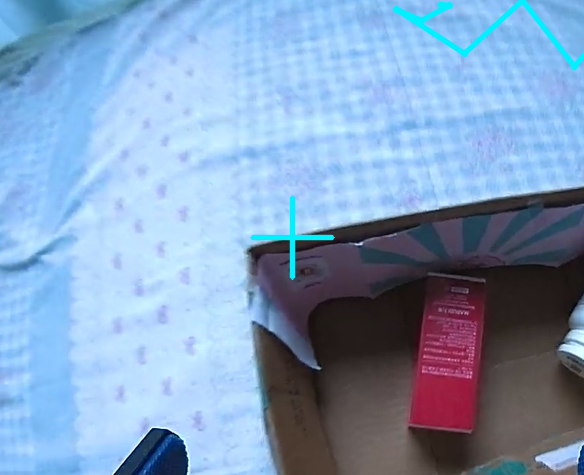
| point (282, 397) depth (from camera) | 26 centimetres |
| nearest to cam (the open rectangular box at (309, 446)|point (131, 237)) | the open rectangular box at (309, 446) |
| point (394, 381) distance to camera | 32 centimetres |
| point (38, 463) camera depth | 36 centimetres |
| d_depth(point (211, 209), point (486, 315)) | 9 centimetres |
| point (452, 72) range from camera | 42 centimetres |
